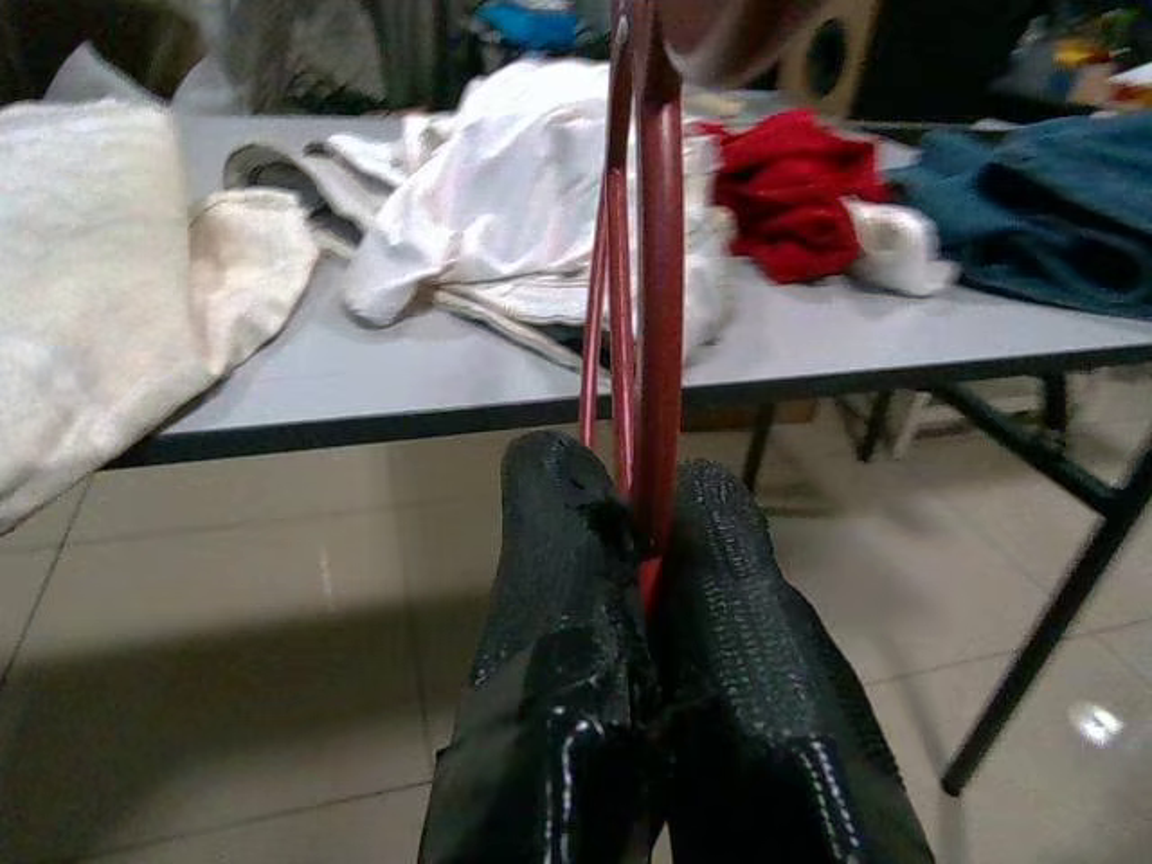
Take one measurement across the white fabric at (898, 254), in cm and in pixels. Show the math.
Physical size: about 5.8 cm
Edges: (894, 291), (905, 207)
Apparent size = sqrt((905 - 894)^2 + (291 - 207)^2) = 85 px
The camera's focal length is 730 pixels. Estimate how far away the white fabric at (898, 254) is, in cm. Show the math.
Depth = focal length * physical size / apparent size = 730 * 5.8 / 85 = 49.8 cm
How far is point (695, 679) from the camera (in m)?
0.061
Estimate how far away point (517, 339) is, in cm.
41.5
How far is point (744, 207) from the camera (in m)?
0.560
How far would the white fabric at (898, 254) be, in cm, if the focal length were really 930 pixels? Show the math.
Depth = focal length * physical size / apparent size = 930 * 5.8 / 85 = 63.5 cm
